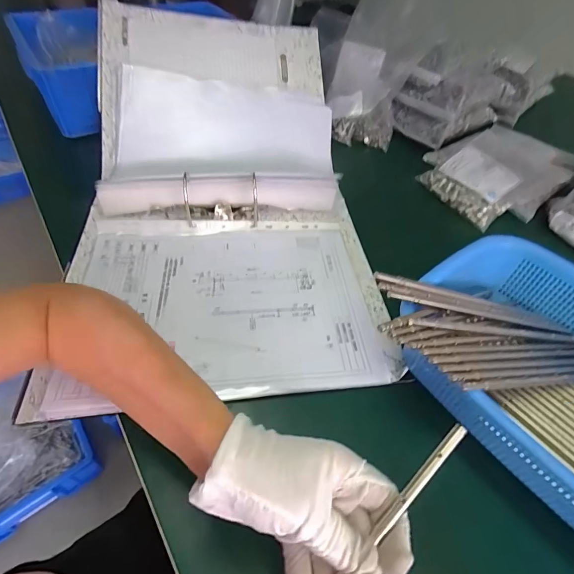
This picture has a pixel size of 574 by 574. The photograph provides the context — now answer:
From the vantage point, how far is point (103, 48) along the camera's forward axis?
1.622ft

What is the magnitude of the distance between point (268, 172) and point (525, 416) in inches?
14.78

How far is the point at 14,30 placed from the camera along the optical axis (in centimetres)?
54.3

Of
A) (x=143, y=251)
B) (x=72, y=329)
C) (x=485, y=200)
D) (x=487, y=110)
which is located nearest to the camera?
(x=72, y=329)

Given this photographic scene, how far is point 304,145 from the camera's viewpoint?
0.54 meters

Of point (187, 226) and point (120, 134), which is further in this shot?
point (120, 134)

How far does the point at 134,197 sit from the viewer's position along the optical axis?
1.466ft

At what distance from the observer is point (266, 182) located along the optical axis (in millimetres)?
467

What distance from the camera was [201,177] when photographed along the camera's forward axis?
1.477 ft

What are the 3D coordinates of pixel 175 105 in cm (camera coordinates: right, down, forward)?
(-15.4, -25.2, 49.9)

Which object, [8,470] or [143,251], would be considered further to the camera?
[8,470]

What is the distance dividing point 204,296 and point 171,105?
0.29m

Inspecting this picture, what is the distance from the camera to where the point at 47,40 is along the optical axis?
0.57 metres

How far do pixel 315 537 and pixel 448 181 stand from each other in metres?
0.50

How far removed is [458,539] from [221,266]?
1.110 ft

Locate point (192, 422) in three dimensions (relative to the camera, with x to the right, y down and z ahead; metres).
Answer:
(-0.058, 0.083, 0.229)

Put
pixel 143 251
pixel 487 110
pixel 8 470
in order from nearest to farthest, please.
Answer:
pixel 143 251
pixel 487 110
pixel 8 470

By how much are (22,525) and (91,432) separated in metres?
0.21

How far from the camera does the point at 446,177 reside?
1.766 ft

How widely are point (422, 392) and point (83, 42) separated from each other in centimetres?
73.4

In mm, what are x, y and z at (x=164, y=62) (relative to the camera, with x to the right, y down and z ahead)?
(-186, -342, 546)

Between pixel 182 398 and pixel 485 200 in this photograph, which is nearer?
pixel 182 398

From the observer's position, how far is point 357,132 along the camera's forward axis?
0.63 metres
